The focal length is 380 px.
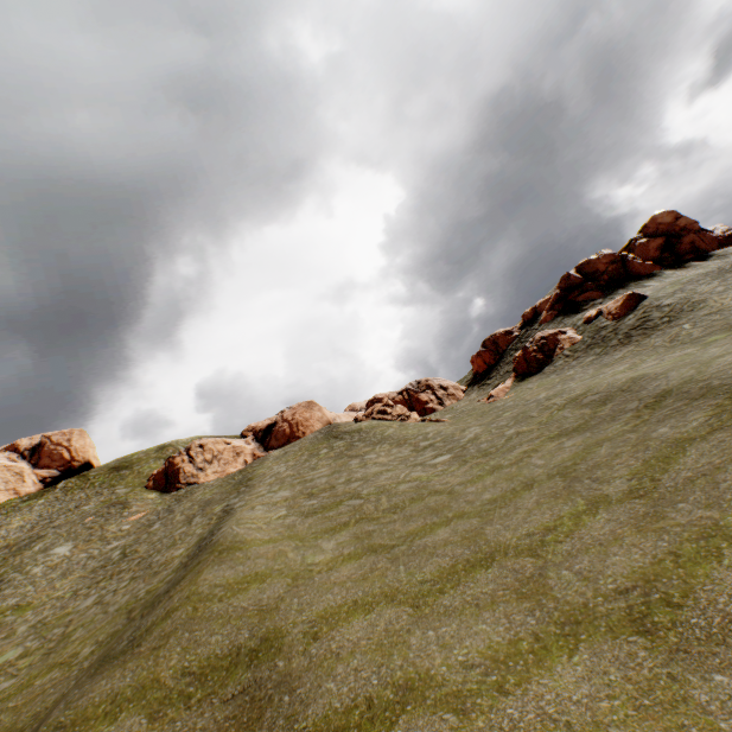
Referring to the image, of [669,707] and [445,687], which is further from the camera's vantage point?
[445,687]

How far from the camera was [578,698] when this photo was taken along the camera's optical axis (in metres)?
5.25

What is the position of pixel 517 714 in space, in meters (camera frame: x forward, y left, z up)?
(5.27, -2.08, -4.78)

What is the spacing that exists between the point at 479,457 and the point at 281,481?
1487 cm

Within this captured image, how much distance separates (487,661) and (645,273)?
42.6m

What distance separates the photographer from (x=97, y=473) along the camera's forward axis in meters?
59.8

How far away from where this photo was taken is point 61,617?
1989 centimetres

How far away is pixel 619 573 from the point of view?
7175 millimetres

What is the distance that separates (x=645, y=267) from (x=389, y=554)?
4049 cm

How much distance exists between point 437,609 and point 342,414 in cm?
7025

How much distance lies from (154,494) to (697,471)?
50.8 metres

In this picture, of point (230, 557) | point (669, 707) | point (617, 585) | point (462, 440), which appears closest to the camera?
point (669, 707)

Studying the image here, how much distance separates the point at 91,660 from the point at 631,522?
57.8ft

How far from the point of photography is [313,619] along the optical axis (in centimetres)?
938

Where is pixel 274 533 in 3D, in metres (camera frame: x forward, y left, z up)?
(16.51, 3.96, -7.26)

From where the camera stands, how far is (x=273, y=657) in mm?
8654

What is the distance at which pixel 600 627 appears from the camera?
6.29 metres

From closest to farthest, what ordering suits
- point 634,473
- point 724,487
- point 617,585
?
point 617,585 < point 724,487 < point 634,473

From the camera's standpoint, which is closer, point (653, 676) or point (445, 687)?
point (653, 676)

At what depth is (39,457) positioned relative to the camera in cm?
6482

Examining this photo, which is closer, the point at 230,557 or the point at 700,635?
the point at 700,635

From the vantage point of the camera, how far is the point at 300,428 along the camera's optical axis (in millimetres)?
46973

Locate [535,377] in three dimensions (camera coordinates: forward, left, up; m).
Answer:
(32.24, -14.37, -1.04)
